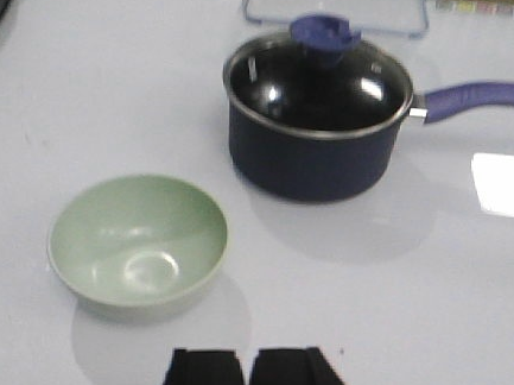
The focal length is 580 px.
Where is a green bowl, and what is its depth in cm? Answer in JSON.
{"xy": [138, 245], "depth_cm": 50.4}
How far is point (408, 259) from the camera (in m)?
0.504
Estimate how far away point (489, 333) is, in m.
0.457
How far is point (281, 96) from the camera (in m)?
0.501
